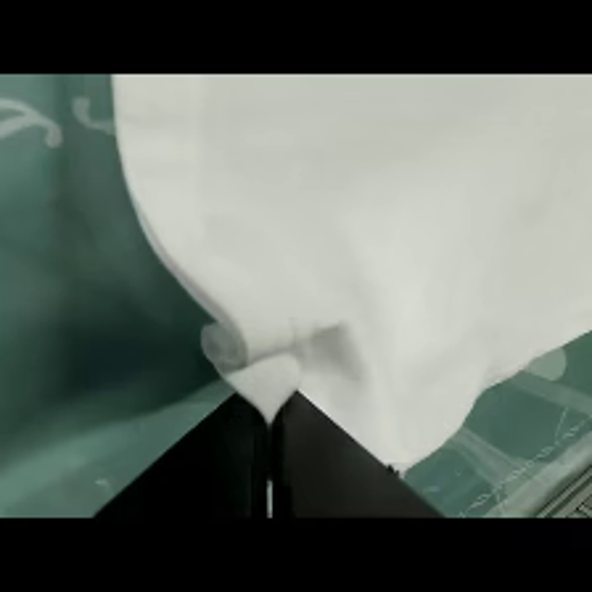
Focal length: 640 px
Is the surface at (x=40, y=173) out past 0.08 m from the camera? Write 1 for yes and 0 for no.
1
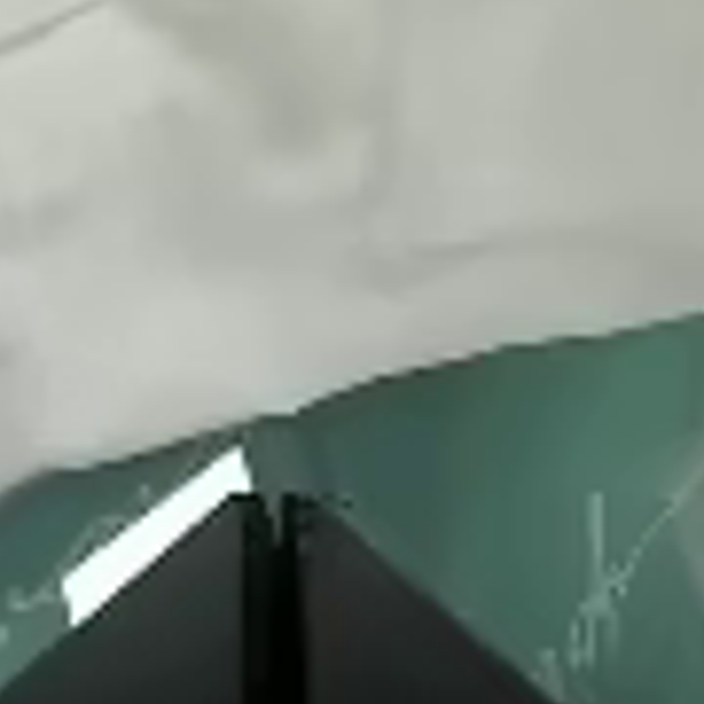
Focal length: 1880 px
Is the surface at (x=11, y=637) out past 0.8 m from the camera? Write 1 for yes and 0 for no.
0
